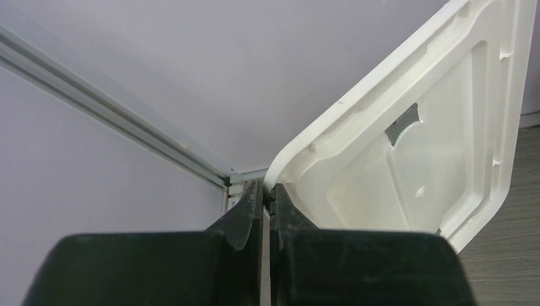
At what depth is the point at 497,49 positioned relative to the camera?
181 mm

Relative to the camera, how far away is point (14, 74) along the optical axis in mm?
344

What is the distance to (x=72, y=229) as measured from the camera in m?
0.37

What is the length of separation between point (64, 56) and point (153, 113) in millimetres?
144

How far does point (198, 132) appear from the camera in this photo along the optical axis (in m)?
0.52

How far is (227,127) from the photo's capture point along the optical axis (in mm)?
499

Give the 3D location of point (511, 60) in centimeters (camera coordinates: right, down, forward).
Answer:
(16.8, -6.5, 18.9)

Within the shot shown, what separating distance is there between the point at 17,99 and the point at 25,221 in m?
0.15

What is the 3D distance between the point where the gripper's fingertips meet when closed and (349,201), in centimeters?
6.2

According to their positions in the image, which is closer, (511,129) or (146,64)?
(511,129)

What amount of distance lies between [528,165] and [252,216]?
0.49m

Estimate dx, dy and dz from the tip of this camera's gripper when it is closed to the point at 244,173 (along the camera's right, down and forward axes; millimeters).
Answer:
(-57, 26, 496)

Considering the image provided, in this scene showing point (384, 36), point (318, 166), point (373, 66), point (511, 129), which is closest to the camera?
point (318, 166)

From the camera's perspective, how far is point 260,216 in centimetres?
10.0

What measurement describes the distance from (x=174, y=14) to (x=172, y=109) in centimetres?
18.6

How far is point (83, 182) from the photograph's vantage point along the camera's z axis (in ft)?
1.30

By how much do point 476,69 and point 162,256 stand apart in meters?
0.23

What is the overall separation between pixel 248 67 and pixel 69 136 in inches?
10.85

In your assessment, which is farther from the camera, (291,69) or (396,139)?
(291,69)

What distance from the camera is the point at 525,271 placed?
357 mm

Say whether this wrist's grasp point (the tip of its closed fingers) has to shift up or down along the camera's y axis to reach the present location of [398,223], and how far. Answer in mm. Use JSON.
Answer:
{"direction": "down", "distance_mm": 36}

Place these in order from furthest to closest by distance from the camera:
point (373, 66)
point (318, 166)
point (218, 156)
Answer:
1. point (218, 156)
2. point (373, 66)
3. point (318, 166)

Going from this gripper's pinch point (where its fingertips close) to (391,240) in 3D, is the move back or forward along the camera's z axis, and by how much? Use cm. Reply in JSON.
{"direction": "back", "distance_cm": 11.6}

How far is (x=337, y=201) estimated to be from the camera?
171 millimetres

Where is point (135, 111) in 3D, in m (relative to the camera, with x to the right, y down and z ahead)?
(-0.224, -0.071, 0.457)

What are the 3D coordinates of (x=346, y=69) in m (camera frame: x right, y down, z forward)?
(0.102, -0.113, 0.362)

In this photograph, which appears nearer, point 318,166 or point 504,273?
point 318,166
